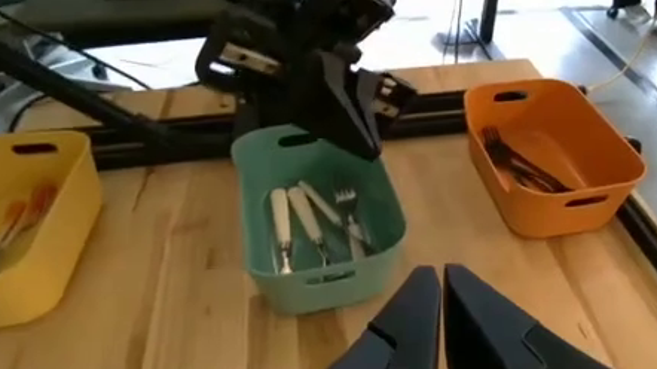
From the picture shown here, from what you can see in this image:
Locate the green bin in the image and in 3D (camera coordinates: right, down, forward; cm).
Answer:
(314,287), at (-1.1, 8.7, 40.9)

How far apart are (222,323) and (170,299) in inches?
2.38

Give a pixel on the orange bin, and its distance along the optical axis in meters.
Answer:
(581,195), 0.434 meters

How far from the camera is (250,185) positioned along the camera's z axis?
54.2 centimetres

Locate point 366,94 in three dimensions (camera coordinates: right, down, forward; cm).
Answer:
(2.9, -6.7, 36.1)

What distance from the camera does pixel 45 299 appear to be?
46.3cm

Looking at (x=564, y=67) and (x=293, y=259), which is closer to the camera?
(x=293, y=259)

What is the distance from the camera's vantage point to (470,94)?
0.57 metres

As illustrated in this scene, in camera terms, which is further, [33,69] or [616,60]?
[616,60]

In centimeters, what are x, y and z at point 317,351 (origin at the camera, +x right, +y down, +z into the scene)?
(-0.9, 14.6, 42.0)

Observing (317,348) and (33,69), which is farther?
(33,69)

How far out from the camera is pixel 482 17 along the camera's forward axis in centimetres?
255.6

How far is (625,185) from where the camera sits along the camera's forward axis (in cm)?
43.0

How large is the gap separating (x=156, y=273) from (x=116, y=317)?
5.5 centimetres

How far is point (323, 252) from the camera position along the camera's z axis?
0.49 m

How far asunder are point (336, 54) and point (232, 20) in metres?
0.08

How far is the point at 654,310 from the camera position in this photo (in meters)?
0.41

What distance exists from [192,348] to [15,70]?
342 millimetres

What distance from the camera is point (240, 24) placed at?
0.32 m

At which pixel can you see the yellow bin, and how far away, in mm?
[18, 265], 419 mm
